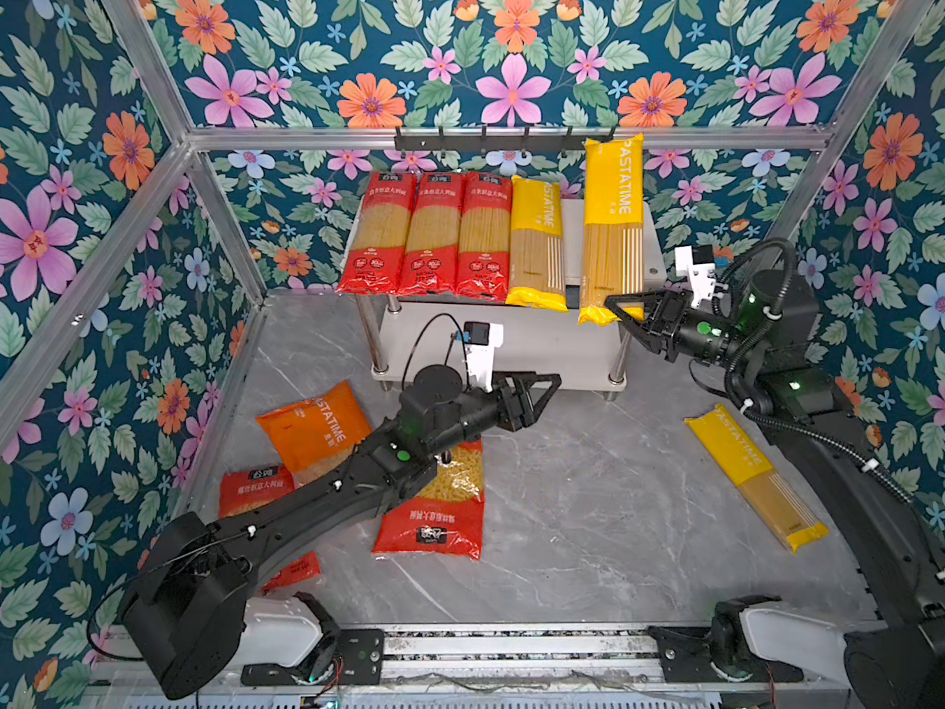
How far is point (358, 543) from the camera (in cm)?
86.8
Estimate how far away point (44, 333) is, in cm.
64.8
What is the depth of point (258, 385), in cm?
107.7
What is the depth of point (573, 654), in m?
0.77
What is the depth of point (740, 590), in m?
0.81
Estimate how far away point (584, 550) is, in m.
0.86
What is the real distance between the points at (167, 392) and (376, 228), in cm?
51.0
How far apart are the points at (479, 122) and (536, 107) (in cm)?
10.5
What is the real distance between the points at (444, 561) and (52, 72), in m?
0.90
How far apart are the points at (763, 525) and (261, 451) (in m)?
0.91
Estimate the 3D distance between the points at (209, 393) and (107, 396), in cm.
28.9
